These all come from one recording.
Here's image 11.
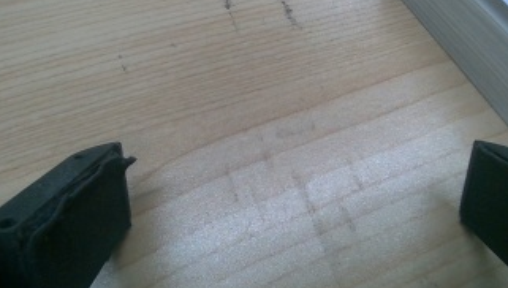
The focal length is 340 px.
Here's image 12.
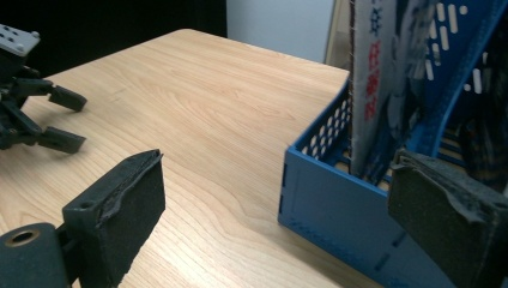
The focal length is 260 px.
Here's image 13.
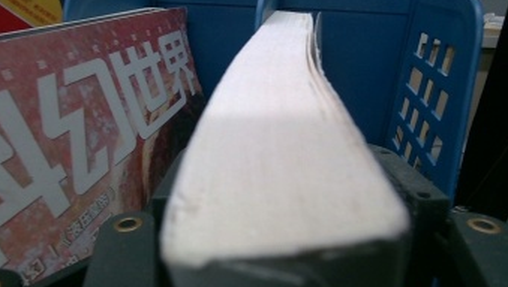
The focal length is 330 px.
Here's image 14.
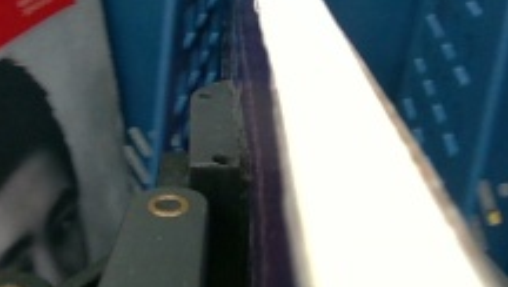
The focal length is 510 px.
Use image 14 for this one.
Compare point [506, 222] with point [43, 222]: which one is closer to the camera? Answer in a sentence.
That's point [43, 222].
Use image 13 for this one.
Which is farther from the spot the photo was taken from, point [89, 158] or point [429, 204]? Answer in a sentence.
Point [89, 158] is farther.
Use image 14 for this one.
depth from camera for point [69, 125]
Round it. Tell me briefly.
0.21m or so.
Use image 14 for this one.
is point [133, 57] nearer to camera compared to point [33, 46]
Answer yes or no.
No.
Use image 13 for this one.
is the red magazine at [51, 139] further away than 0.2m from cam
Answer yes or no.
No.
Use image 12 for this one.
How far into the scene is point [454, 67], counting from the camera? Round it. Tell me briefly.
0.30m, roughly.
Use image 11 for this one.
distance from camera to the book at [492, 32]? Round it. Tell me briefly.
0.10m, roughly.
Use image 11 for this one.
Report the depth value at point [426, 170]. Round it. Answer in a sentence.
I'd estimate 0.10m.
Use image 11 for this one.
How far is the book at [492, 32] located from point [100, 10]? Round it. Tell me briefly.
Best guess: 0.14m.
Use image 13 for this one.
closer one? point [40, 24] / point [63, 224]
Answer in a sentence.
I'd say point [63, 224].
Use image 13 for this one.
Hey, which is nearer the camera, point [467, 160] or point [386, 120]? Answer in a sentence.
It looks like point [386, 120] is nearer.
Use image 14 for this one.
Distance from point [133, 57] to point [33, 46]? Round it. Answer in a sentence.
The distance is about 0.06m.
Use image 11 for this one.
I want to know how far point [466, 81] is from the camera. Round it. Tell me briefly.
About 0.12m from the camera.
